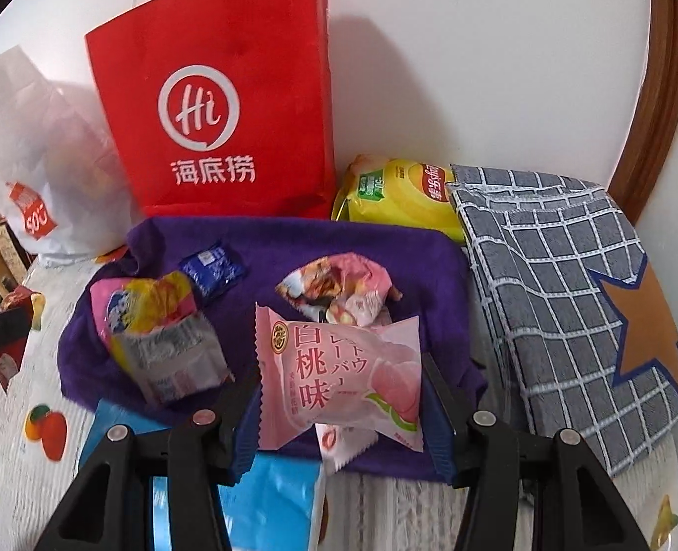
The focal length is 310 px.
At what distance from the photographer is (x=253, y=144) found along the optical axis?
242 mm

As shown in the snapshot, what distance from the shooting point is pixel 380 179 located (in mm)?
314

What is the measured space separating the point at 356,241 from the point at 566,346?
0.217 meters

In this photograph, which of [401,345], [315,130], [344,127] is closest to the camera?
[401,345]

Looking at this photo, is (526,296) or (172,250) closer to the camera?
(526,296)

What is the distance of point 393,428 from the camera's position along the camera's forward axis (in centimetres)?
9.3

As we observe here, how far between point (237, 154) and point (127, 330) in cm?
17.6

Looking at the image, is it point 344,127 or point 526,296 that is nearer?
point 526,296

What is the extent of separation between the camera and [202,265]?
27.7 centimetres

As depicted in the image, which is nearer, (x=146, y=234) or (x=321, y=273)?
(x=321, y=273)

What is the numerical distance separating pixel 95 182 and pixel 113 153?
0.156ft

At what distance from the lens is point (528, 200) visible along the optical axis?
0.288 metres

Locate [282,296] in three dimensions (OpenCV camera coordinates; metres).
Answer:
(-0.051, 0.019, 0.270)

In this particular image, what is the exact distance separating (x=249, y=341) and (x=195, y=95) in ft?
0.712

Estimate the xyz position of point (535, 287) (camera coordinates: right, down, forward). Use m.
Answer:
(0.176, 0.010, 0.233)

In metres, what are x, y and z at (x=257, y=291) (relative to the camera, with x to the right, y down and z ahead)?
(-0.075, 0.015, 0.275)

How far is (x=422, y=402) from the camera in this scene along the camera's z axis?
0.309ft

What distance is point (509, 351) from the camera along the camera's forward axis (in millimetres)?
184

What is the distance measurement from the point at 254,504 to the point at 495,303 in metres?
0.204

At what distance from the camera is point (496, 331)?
0.753 ft

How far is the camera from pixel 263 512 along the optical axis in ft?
0.362

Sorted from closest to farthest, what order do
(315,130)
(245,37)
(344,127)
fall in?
(245,37)
(315,130)
(344,127)
